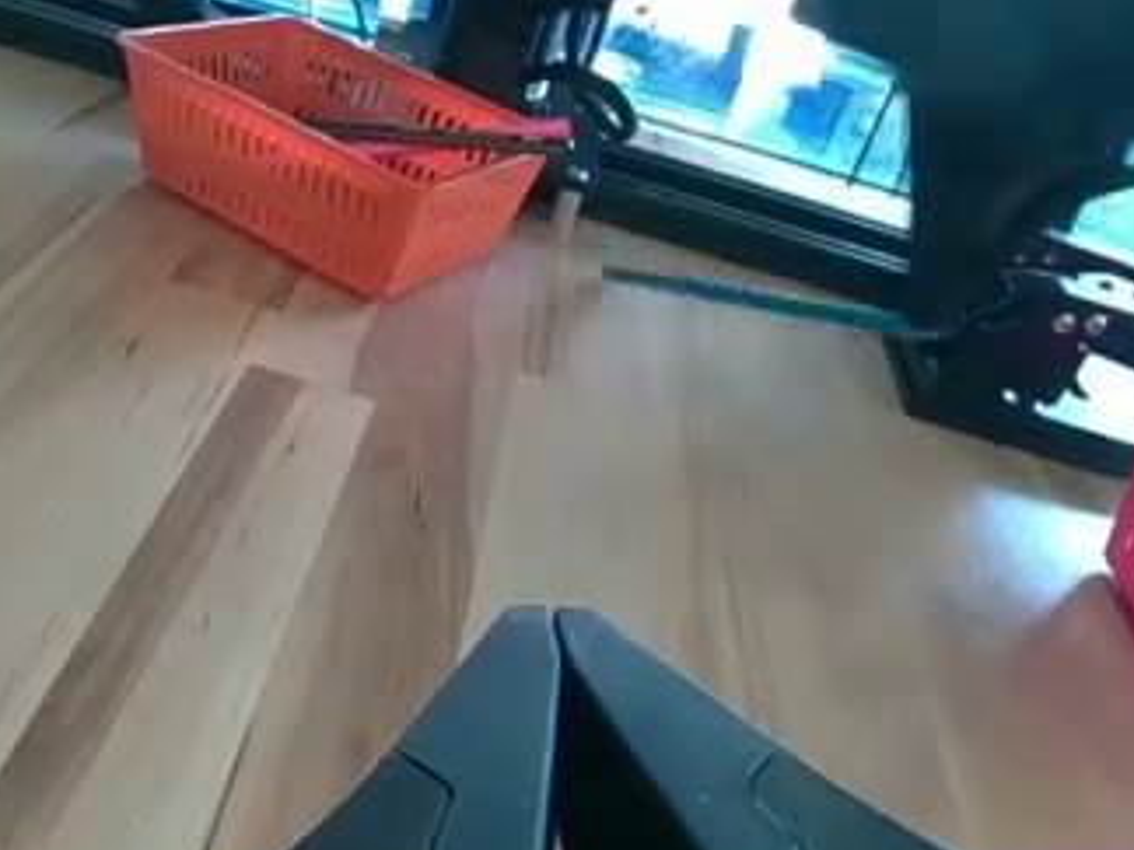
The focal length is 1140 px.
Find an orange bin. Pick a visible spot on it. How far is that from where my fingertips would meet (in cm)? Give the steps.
Where the fingertips would meet: at (565, 651), depth ≈ 10.9 cm
Orange bin: at (390, 218), depth ≈ 41.3 cm
Ahead = object depth - fingertip depth = 41.3 - 10.9 = 30.4 cm
Right of the fingertips ≈ -3.4 cm
Down from the fingertips ≈ -10.5 cm
Distance = sqrt(ahead^2 + right^2 + down^2) = sqrt(30.4^2 + (-3.4)^2 + (-10.5)^2) = 32.3 cm
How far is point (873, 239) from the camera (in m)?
0.59
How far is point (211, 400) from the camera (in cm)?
35.7
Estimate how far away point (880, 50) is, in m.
0.33
